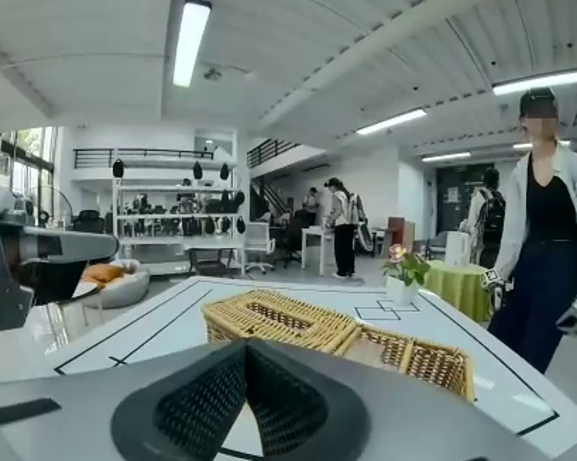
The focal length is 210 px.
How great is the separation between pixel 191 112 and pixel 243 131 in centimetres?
107.1

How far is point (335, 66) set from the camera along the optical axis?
2.31 m

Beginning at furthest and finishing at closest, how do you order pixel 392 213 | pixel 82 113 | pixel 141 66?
pixel 392 213 → pixel 82 113 → pixel 141 66

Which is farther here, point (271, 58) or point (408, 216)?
point (408, 216)

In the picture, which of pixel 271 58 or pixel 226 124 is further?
pixel 226 124

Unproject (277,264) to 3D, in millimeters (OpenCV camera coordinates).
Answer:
(-226, 711, 4427)

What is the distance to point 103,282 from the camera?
1864mm

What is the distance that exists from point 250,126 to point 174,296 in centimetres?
420.5

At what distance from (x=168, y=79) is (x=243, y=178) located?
2113 mm

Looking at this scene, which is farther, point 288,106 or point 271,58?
point 288,106

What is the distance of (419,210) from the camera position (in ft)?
18.11

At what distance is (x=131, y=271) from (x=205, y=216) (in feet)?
4.49

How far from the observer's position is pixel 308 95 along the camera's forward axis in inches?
112.88

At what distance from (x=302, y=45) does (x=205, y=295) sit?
9.197ft

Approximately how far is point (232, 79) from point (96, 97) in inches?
87.55

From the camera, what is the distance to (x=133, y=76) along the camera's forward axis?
6.705 feet

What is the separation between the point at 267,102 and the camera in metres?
3.37

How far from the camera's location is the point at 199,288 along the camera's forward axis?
2.013ft

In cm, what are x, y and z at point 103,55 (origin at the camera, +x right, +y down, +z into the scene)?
(-205.0, -213.3, 148.7)

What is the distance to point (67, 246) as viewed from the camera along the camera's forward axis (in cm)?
14.6

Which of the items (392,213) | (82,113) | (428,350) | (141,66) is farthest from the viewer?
(392,213)

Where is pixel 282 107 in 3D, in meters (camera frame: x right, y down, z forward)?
(-0.038, -2.099, 3.378)

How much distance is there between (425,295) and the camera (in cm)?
60.1
